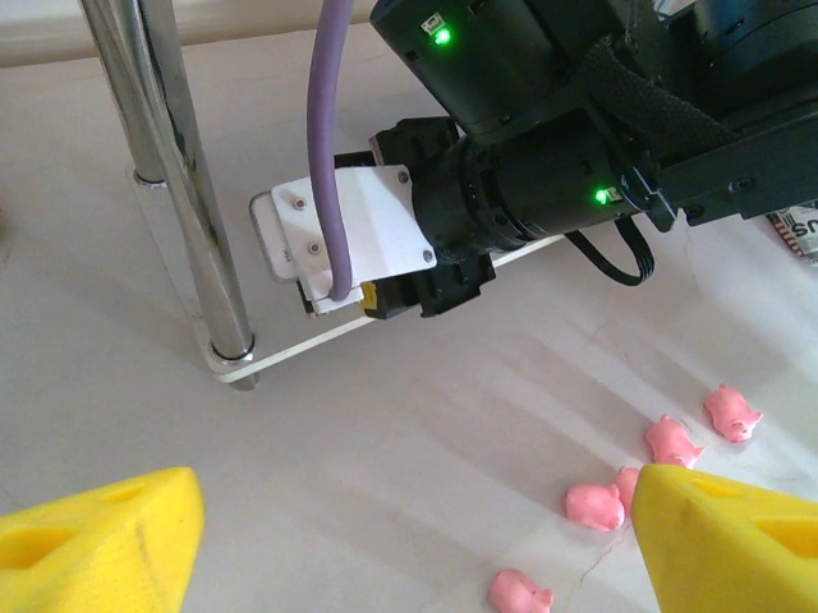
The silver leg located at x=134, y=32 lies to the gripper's left.
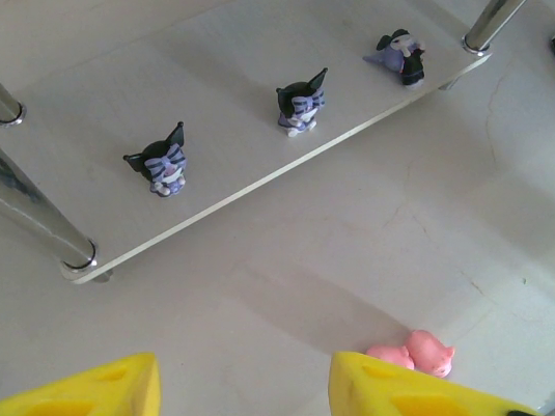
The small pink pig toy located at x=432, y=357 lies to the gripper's right.
